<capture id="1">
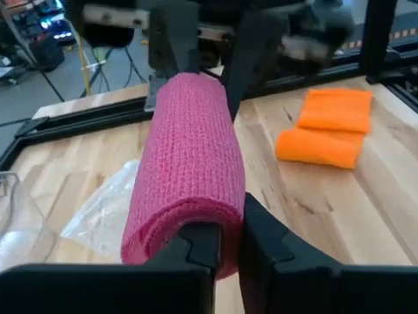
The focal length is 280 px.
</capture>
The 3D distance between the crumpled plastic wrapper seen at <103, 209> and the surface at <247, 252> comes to 37.5 centimeters.
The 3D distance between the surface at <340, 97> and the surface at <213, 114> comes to 43.6 centimeters.
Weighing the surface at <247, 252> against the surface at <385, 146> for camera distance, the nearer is the surface at <247, 252>.
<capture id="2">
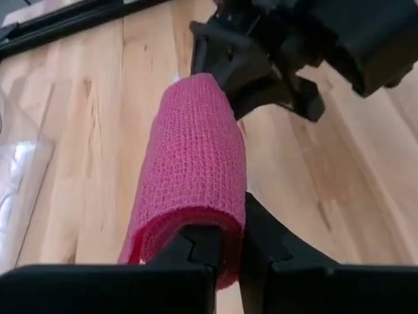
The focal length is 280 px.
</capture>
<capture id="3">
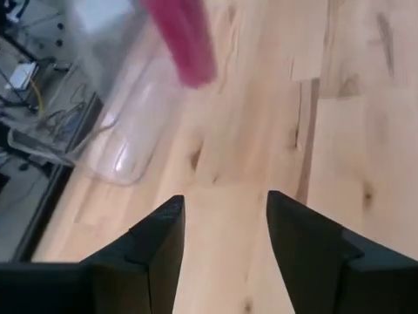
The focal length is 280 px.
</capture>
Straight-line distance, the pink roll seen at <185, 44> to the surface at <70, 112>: 224.8 centimeters.
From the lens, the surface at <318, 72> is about 33.6 centimeters away.
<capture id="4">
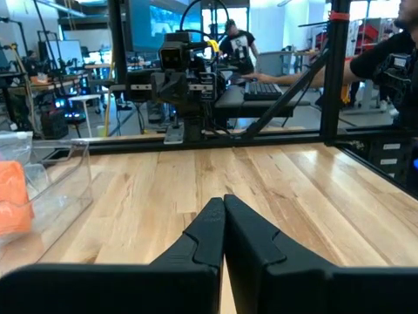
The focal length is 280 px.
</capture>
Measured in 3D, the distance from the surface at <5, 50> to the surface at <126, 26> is 406.5 centimeters.
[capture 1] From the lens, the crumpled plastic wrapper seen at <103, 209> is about 41.0 centimeters away.
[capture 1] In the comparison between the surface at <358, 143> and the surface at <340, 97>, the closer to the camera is the surface at <358, 143>.
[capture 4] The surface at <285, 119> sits 101.0 centimeters from the camera.
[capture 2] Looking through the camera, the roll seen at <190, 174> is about 8.6 centimeters away.
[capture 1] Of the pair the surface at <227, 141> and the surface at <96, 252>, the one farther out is the surface at <96, 252>.
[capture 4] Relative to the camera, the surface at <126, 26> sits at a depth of 105.7 centimeters.
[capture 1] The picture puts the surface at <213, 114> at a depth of 11.9 centimeters.
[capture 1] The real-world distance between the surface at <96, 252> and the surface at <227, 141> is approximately 31.9 centimeters.
